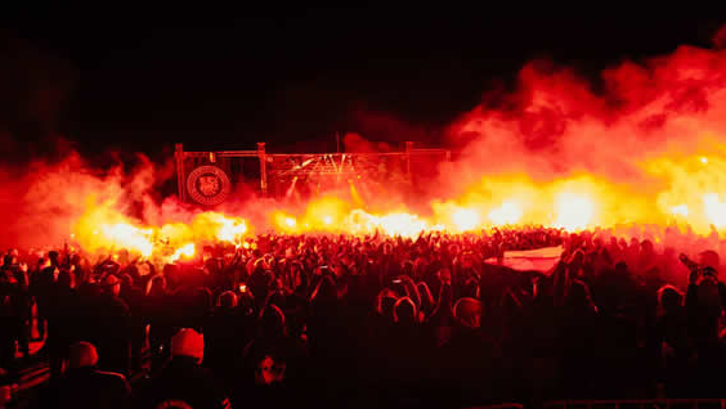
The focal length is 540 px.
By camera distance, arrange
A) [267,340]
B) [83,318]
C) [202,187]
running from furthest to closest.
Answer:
[202,187], [83,318], [267,340]

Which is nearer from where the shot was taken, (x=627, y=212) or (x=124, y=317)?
(x=124, y=317)

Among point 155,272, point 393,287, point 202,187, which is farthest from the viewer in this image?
point 202,187

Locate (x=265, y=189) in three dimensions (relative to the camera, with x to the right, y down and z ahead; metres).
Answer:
(-4.96, -0.75, 28.28)

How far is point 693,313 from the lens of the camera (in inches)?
214

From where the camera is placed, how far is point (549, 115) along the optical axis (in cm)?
2601

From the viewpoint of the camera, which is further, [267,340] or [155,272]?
[155,272]

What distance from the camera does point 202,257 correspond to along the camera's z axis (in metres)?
14.4

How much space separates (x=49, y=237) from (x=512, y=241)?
62.8ft

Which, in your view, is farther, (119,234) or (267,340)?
(119,234)

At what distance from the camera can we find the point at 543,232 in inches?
755

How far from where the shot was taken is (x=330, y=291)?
6.25 metres

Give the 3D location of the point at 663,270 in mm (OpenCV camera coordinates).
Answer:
(6108, 1347, 10387)

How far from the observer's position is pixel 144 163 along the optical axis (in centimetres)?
2922

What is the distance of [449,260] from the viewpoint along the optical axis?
1184 cm

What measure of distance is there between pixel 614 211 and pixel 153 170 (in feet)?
77.4

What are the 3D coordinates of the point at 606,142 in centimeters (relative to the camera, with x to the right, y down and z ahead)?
(1154, -296, 2450)

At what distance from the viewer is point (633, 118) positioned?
75.0 feet

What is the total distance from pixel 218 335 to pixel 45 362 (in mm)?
5736

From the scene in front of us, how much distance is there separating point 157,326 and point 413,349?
14.4 ft

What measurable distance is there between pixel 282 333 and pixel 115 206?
22.9 metres

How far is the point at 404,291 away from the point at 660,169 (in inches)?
811

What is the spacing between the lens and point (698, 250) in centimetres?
1195
